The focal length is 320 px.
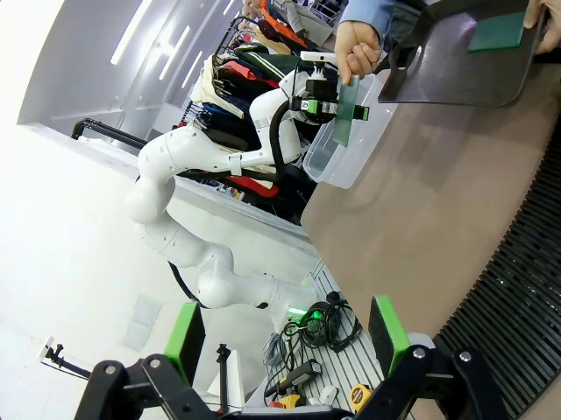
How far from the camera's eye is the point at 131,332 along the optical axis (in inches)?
86.07

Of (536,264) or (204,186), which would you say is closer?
(536,264)

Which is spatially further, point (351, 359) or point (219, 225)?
point (219, 225)

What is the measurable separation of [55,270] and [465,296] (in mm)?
2492

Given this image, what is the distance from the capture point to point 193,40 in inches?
204.06

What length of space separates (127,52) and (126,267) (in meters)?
2.392

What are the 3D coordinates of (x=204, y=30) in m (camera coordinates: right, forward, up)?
(-1.522, 5.425, 3.744)

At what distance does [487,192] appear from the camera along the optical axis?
1.379ft

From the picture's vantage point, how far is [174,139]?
2.261 feet

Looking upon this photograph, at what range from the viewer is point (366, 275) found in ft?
2.100

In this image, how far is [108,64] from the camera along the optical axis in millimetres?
2554

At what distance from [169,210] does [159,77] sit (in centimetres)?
370.6

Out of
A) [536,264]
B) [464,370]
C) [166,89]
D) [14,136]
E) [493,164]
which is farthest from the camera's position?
[166,89]

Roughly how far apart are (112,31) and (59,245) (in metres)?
1.936

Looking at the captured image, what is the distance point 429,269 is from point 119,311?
2285mm

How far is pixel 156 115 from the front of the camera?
5.647 metres

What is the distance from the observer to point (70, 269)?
1.939 m

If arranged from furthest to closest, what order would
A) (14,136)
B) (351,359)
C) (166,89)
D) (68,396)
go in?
1. (166,89)
2. (68,396)
3. (14,136)
4. (351,359)

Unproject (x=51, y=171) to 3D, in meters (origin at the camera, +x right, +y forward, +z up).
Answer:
(-1.516, 1.689, 0.309)

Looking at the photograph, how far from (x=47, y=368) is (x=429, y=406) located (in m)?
3.003

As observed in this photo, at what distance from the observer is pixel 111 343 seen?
7.220ft

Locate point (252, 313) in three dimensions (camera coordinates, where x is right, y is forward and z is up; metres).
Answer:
(-0.204, 2.217, -0.695)

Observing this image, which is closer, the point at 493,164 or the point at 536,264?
the point at 536,264
